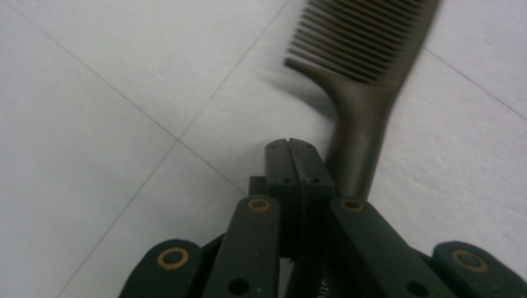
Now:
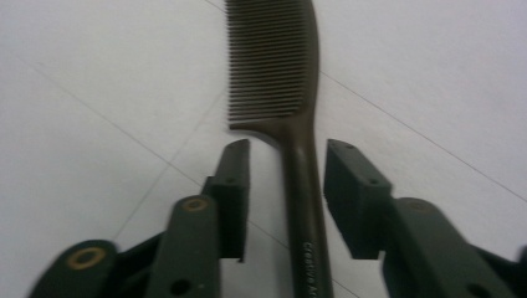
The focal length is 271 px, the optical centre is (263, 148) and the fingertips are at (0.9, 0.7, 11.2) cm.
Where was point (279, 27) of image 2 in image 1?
out of view
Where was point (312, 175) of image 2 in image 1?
[369, 161]
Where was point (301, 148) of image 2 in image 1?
[364, 131]
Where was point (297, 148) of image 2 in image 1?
[358, 130]
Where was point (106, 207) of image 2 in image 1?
[101, 190]
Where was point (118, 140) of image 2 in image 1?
[115, 106]
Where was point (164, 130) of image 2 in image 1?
[172, 96]
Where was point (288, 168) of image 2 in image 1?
[338, 141]
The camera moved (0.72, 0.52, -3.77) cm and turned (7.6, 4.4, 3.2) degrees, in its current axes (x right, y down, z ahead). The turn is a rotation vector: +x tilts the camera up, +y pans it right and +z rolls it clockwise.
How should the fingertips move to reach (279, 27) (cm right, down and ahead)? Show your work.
In image 1: out of view, so can't triangulate
Estimated depth: about 15.6 cm
Right of the camera = (x - centre x) * depth / focal length = (279 - 263) * 15.6 / 271 = 0.9 cm
Down from the camera = (y - centre y) * depth / focal length = (27 - 148) * 15.6 / 271 = -7.0 cm
Offset = (right, down, depth) - fingertips = (0.9, -7.0, 15.6) - (0.9, 0.7, 11.2) = (0.0, -7.7, 4.4) cm
Between the fingers? no
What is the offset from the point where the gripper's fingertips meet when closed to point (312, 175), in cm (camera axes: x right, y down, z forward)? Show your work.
In image 1: (369, 161)
Lens distortion: small
Corrected for the turn = (369, 161) rotated by (-7.6, -4.4, -3.2) degrees = (348, 191)
Disparity in x = 348 - 312 = 36 px
Pixels from centre = 348 - 263 = 85 px
Depth = (focal length * move right - pixels from centre * move ahead) / disparity = (271 * 0.72 - 85 * (-3.77)) / 36 = (195.12 - (-320.45)) / 36 = 515.57 / 36 = 14.3 cm
Right of the camera = (x - centre x) * depth / focal length = (312 - 263) * 14.3 / 271 = 2.6 cm
Down from the camera = (y - centre y) * depth / focal length = (175 - 148) * 14.3 / 271 = 1.4 cm
Offset = (right, down, depth) - fingertips = (2.6, 1.4, 14.3) - (0.9, 0.7, 11.2) = (1.7, 0.7, 3.1) cm
Between the fingers? no
